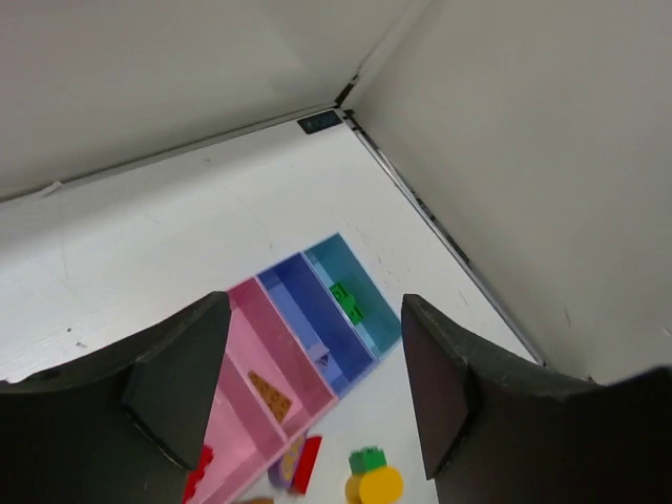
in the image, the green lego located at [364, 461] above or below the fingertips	below
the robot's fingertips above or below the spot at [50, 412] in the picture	above
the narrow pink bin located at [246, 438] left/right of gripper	left
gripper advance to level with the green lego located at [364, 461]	3.7 cm
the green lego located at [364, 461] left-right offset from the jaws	right: 4.8 cm
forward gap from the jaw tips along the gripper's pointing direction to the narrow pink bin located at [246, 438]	4.9 cm
